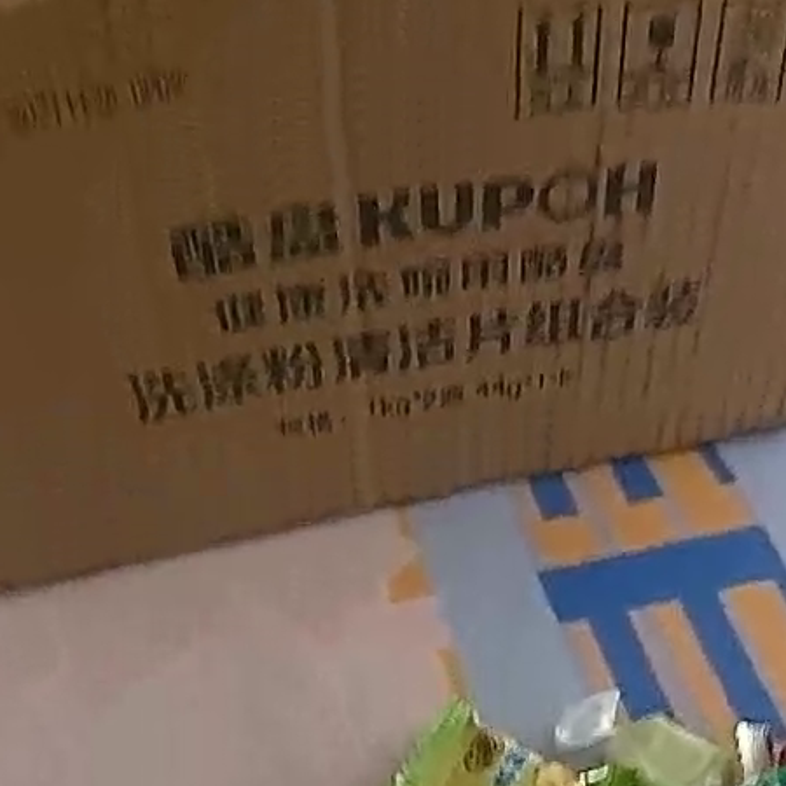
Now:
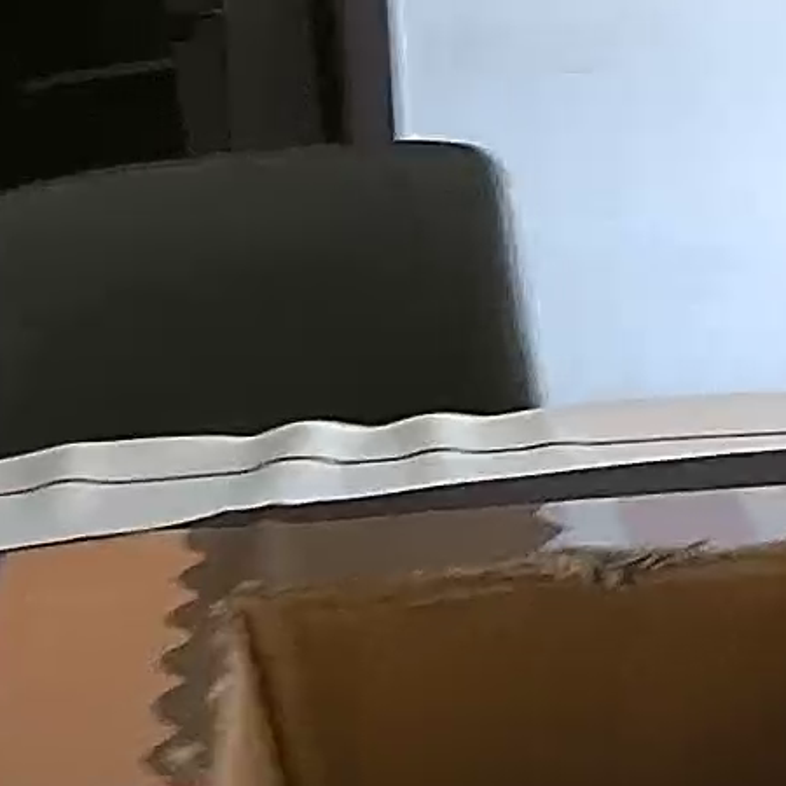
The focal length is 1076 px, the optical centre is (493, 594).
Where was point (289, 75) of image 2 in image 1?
out of view
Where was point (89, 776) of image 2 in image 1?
out of view
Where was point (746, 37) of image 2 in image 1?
out of view
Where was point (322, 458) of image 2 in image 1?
hidden
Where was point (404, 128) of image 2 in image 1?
out of view
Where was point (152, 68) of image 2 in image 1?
out of view
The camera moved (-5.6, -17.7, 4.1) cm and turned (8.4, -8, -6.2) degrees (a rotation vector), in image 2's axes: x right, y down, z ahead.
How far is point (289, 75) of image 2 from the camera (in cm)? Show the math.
In image 1: out of view, so can't triangulate
Estimated depth: about 129.2 cm
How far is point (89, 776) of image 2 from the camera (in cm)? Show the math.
In image 1: out of view, so can't triangulate
Estimated depth: about 39.1 cm
